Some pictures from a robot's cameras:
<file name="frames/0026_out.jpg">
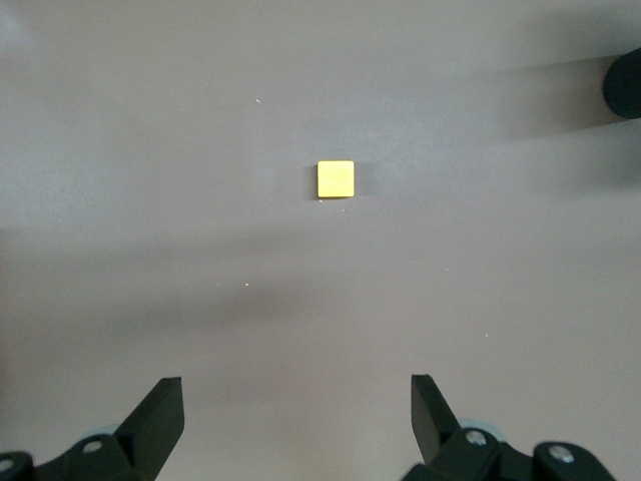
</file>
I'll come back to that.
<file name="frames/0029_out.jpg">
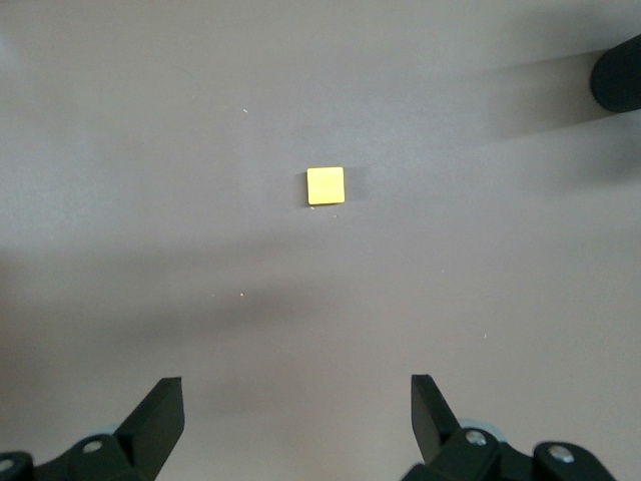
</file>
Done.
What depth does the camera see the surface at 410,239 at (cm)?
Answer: 59.3
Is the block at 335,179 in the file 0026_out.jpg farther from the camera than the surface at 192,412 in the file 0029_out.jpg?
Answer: no
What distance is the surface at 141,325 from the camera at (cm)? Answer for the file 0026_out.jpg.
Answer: 60.8
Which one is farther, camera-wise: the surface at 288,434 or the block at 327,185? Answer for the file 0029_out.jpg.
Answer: surface at 288,434
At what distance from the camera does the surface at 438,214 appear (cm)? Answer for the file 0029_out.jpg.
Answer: 58.9
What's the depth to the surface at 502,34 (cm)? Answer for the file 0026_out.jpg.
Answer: 55.4
